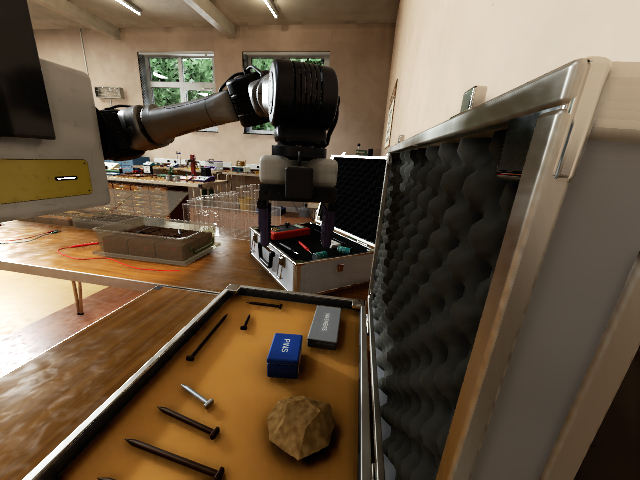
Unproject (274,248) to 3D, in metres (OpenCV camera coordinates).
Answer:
(-0.150, 0.028, 0.890)

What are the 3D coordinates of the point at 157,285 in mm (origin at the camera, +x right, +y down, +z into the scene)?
(-510, 143, 849)

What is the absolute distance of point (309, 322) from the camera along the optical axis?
0.528 metres

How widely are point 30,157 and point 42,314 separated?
201.2cm

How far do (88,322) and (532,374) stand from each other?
2347mm

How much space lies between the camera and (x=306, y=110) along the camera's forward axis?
305 millimetres

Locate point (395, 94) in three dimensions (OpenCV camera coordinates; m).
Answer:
(0.698, -1.346, 2.500)

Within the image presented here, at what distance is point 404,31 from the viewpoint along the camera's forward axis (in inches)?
90.58

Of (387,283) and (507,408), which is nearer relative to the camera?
(507,408)

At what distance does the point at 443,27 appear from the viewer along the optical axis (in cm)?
77.6

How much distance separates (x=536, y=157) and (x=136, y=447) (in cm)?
41.2

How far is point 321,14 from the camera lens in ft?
14.150

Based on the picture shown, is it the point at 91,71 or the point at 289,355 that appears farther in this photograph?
the point at 91,71

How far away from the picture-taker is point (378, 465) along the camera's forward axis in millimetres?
255

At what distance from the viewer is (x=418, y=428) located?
175mm

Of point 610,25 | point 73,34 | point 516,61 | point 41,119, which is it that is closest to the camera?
point 610,25

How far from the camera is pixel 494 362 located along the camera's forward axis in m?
0.086

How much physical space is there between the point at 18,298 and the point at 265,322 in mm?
2571

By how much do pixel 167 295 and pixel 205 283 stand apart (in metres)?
0.115

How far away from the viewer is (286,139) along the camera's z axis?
0.315 metres

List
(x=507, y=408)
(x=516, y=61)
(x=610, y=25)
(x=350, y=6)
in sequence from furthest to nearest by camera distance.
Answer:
(x=350, y=6) > (x=516, y=61) > (x=610, y=25) > (x=507, y=408)

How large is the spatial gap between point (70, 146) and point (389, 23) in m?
5.427

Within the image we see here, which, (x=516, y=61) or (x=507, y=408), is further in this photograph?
(x=516, y=61)
